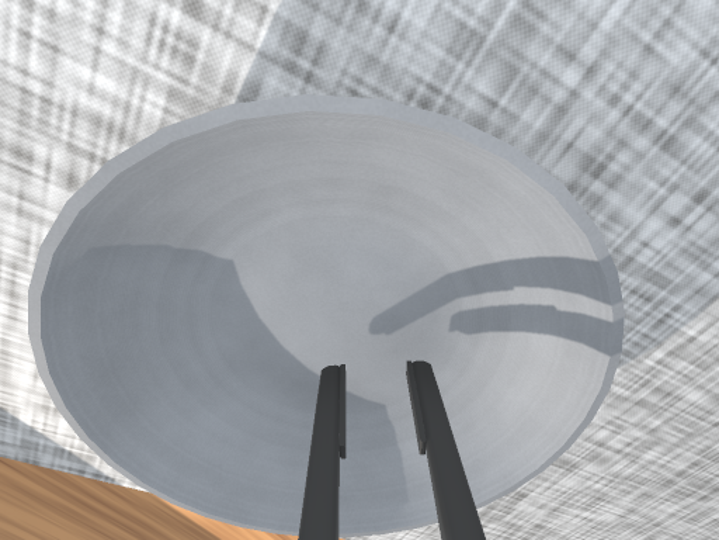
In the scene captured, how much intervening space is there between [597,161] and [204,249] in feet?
0.41

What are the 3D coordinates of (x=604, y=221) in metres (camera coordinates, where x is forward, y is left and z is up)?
(0.128, -0.083, 0.016)

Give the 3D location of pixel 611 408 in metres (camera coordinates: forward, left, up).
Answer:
(0.177, -0.117, -0.064)

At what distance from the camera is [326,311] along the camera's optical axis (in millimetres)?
140

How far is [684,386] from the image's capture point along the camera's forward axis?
17.0 centimetres

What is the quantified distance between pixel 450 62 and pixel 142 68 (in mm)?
83

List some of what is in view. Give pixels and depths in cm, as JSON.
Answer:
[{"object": "bowl", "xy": [312, 274], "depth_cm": 13.2}]

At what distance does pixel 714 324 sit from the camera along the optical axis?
152 millimetres

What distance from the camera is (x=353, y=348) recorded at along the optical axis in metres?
0.15

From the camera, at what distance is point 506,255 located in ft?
0.38

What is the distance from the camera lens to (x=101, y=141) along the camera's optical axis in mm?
112

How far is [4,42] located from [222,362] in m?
0.12

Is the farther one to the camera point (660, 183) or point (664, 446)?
point (664, 446)

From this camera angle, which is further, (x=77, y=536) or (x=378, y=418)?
(x=77, y=536)

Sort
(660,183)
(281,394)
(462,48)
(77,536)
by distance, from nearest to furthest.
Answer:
1. (462,48)
2. (660,183)
3. (281,394)
4. (77,536)

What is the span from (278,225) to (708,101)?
0.432 ft

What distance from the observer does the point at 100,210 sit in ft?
0.29

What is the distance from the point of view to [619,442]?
0.624 ft
